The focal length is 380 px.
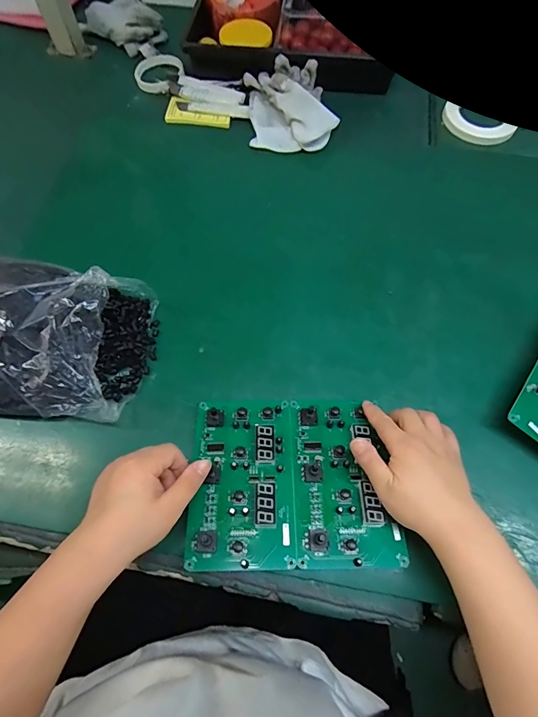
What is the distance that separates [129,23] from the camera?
0.707 metres

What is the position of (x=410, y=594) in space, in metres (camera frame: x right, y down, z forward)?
(0.134, 0.224, 0.361)

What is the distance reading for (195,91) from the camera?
0.656 m

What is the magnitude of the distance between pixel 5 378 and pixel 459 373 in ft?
1.625

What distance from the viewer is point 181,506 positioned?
330 mm

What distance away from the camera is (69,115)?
79.5 cm

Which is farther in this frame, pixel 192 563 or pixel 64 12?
pixel 64 12

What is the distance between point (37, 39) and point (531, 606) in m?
1.134

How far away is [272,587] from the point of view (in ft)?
1.189

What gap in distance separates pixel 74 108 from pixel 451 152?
0.745 m

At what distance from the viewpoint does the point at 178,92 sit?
2.153ft

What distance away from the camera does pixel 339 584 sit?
0.363 metres

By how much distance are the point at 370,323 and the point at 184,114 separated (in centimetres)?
48.5

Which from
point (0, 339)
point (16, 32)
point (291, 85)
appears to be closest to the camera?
point (0, 339)

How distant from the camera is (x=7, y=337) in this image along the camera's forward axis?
1.279 ft

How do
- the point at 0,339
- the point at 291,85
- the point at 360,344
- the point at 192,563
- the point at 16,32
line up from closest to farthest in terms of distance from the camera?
the point at 192,563, the point at 0,339, the point at 360,344, the point at 291,85, the point at 16,32

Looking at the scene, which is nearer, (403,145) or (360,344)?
(360,344)

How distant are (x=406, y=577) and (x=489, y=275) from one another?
385 millimetres

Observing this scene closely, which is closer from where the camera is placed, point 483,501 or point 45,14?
point 483,501

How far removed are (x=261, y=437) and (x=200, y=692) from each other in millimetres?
202

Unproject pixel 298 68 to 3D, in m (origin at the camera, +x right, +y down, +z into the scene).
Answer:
(0.049, -0.488, 0.642)

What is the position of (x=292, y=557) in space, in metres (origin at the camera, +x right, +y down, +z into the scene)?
(0.022, 0.180, 0.344)

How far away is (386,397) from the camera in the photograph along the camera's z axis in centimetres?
43.6
